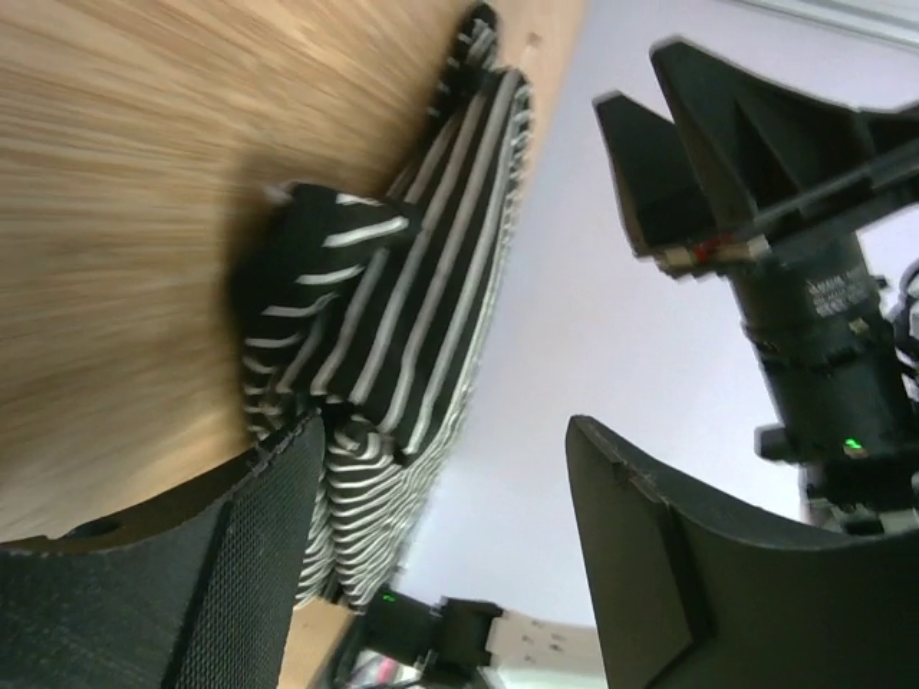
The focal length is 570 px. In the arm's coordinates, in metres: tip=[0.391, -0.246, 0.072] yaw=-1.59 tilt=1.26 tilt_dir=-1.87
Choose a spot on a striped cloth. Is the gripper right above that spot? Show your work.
Striped cloth: pixel (365, 294)
Where the gripper would land: (415, 406)
Error right in the image ≈ 0.023 m (measured parallel to the ground, though from here the point appears left of the landing spot)
Error up in the image ≈ 0.009 m
Image right, in the arm's axes = (cos(yaw), sin(yaw)) = (cos(-1.59), sin(-1.59)) = (-0.019, -1.000)
Image up, in the arm's axes = (-sin(yaw), cos(yaw)) = (1.000, -0.019)
Move = error right × image right + error up × image up = 0.023 × (-0.019, -1.000) + 0.009 × (1.000, -0.019) = (0.009, -0.023) m
Target = tip + move = (0.391, -0.246) + (0.009, -0.023) = (0.400, -0.269) m
Length of the move = √(0.009² + (-0.023)²) = 0.025 m
Lined up (within 0.02 m)? 0.025 ≥ 0.02, so no
